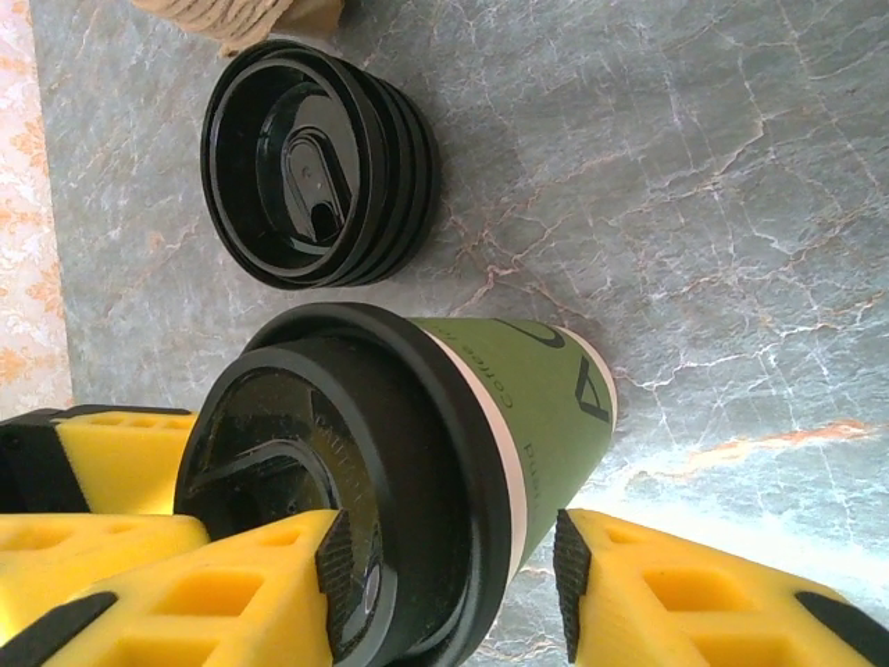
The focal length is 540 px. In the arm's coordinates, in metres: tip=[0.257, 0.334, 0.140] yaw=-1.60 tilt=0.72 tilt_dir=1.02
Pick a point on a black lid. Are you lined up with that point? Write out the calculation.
Black lid: at (349, 473)
Going straight down, the gripper lands at: (488, 510)
Error right in the picture ≈ -0.029 m
Error up in the picture ≈ 0.003 m
Picture right, in the arm's axes = (cos(yaw), sin(yaw)) = (cos(-1.60), sin(-1.60)) = (-0.029, -1.000)
Picture up, in the arm's axes = (-sin(yaw), cos(yaw)) = (1.000, -0.029)
Move = error right * picture right + error up * picture up = -0.029 * (-0.029, -1.000) + 0.003 * (1.000, -0.029) = (0.004, 0.029) m
Goal = tip + move = (0.257, 0.334) + (0.004, 0.029) = (0.261, 0.363) m
Length of the move = sqrt(0.004^2 + 0.029^2) = 0.029 m
Lined up (within 0.02 m)? 0.029 >= 0.02, so no
